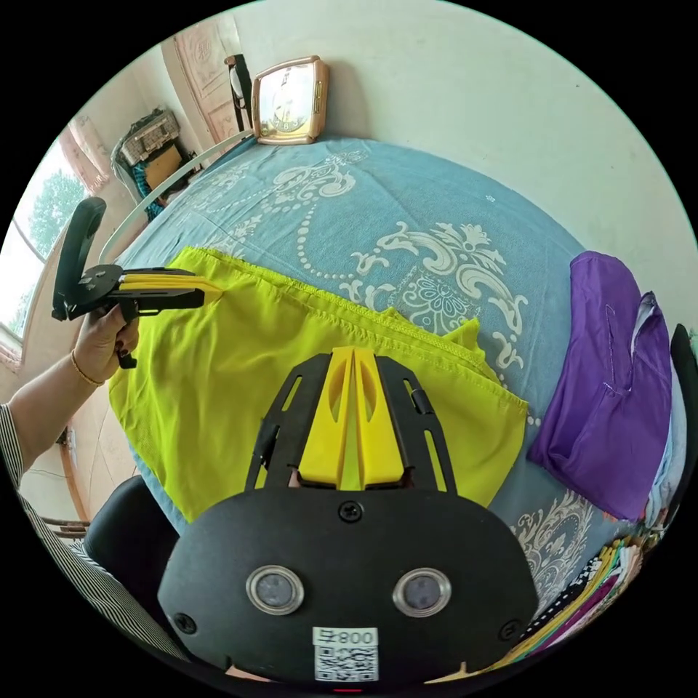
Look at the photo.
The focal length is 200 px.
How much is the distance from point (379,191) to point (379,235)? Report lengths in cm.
Looks like 16.6 centimeters.
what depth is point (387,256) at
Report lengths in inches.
About 12.9 inches.
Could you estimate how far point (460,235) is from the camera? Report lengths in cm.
32.9 centimeters, roughly.
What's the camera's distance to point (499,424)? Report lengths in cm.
The camera is 21.3 centimeters from point (499,424).
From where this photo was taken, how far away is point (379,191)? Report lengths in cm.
38.7 centimeters, roughly.
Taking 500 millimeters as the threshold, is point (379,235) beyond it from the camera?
No.
